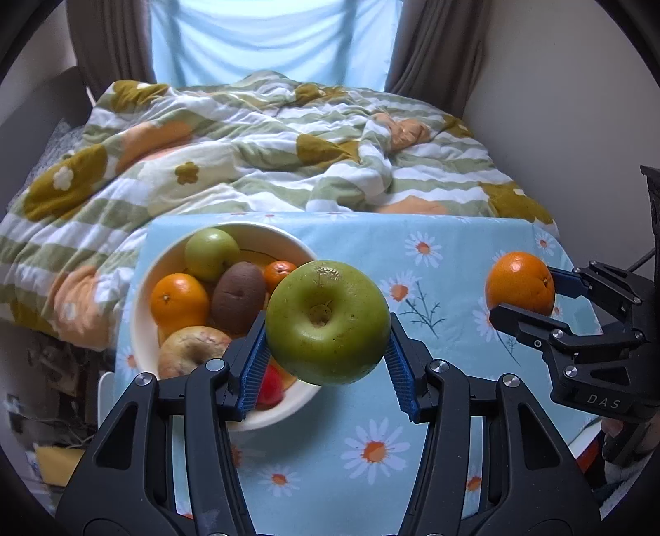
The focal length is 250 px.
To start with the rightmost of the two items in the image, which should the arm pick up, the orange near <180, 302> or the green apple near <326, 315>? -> The green apple
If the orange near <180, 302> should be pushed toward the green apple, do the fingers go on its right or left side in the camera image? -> Left
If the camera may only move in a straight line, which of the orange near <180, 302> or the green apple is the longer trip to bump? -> The orange
